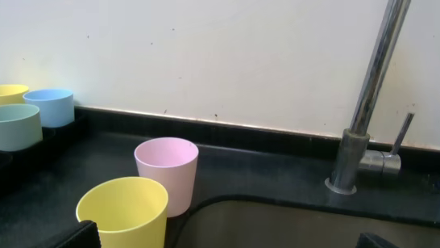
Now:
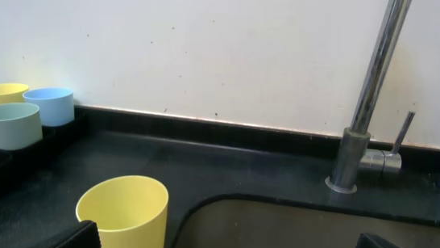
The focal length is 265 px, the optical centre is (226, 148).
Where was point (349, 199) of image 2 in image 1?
[348, 200]
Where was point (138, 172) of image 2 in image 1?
[138, 173]
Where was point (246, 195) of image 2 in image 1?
[246, 196]
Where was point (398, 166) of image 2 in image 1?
[397, 167]
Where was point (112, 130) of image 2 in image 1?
[112, 131]
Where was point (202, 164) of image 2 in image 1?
[202, 165]
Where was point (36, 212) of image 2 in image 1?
[36, 213]
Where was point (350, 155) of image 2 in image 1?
[349, 156]
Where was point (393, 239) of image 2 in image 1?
[393, 240]
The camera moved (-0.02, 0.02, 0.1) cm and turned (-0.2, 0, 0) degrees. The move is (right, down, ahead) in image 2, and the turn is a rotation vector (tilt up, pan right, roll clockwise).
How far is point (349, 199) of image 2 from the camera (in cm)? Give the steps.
Same point in image 1: (348, 200)
Lens distortion: small
Corrected for the turn = (348, 200) rotated by (0.2, 0, 0) degrees = (348, 199)
Shift in x = 348 - 349 = -1 px, too small to triangulate
Depth ≈ 39.6 cm
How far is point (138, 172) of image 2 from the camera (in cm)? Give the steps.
Same point in image 1: (138, 173)
Lens distortion: small
Corrected for the turn = (138, 173) rotated by (0.2, 0, 0) degrees = (138, 172)
Shift in x = 138 - 138 = 0 px, too small to triangulate
Depth ≈ 42.4 cm
